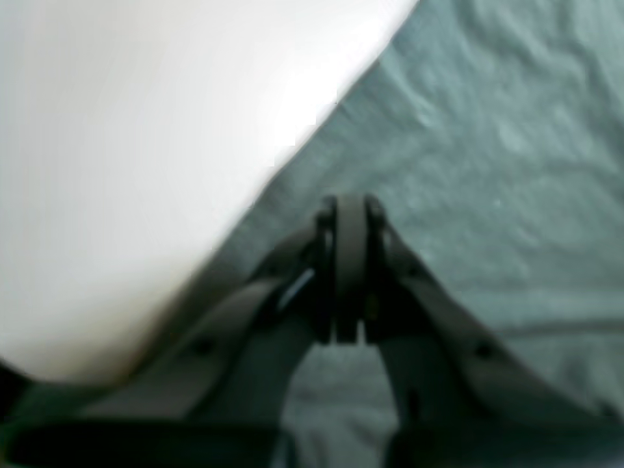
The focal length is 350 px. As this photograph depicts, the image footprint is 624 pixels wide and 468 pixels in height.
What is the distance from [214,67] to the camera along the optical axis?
0.528 feet

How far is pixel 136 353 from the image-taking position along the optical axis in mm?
147

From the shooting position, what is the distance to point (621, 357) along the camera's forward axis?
0.791 ft

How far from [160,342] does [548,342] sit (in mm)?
229

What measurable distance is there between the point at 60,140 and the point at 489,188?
0.21 meters

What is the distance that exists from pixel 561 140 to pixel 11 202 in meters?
0.30

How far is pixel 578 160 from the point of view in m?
0.23

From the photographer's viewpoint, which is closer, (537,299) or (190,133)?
(190,133)

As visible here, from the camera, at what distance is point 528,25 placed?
0.22m

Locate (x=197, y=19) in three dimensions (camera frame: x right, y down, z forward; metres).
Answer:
(-0.050, -0.094, 0.160)

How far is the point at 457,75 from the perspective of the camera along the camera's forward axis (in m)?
0.20

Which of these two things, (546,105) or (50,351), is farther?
(546,105)

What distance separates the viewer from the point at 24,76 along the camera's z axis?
140 mm

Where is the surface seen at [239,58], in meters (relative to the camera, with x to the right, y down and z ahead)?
(-0.032, -0.080, 0.165)

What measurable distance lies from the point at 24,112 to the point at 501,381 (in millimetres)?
175

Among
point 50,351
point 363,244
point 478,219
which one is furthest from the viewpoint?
point 478,219

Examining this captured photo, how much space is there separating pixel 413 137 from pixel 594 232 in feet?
0.53

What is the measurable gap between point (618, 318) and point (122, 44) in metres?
0.35

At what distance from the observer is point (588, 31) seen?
237mm

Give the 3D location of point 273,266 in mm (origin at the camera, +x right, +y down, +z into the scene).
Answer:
(-9, 8, 88)

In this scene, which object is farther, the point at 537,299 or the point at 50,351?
the point at 537,299

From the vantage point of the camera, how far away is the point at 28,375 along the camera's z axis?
136 millimetres

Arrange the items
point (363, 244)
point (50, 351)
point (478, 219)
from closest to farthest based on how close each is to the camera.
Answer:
point (363, 244) < point (50, 351) < point (478, 219)
